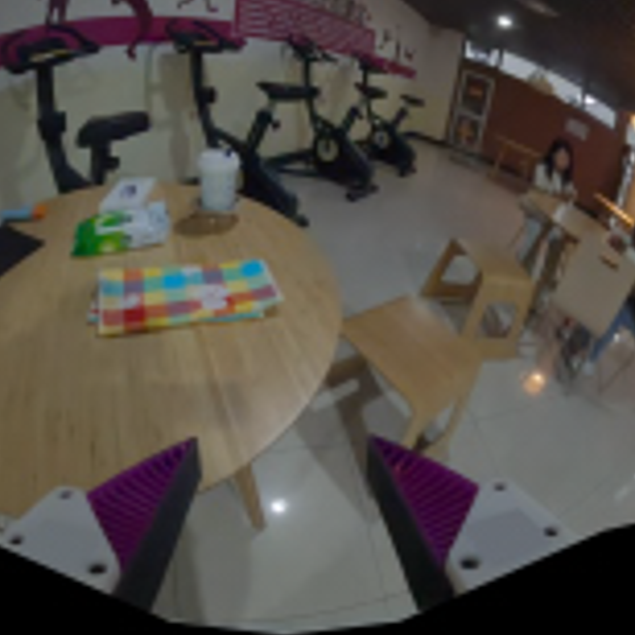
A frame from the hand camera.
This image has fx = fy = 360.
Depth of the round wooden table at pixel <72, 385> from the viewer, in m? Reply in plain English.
The range from the camera to the round wooden table at pixel <72, 385> is 0.38 meters.
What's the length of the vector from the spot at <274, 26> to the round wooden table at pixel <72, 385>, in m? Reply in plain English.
The straight-line distance between the spot at <274, 26> and the round wooden table at pixel <72, 385> is 3.46 meters.
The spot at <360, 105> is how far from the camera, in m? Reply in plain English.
Looking through the camera, the spot at <360, 105> is about 3.02 meters away.
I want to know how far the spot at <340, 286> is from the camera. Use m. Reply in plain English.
The spot at <340, 286> lies at roughly 2.15 meters from the camera.
